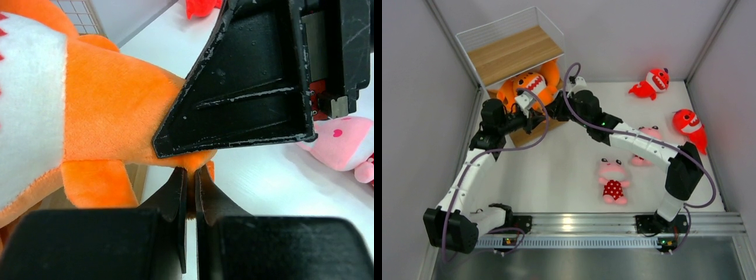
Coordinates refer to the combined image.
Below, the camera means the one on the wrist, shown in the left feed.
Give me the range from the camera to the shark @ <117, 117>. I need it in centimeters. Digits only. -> 11.8
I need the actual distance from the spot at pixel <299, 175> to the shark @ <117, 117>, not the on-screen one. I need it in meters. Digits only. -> 0.393
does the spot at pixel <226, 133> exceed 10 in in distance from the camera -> No
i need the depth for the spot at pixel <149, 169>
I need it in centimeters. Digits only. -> 44.1
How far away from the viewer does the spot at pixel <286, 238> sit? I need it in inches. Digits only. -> 1.2
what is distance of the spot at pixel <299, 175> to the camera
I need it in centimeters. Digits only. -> 41.9
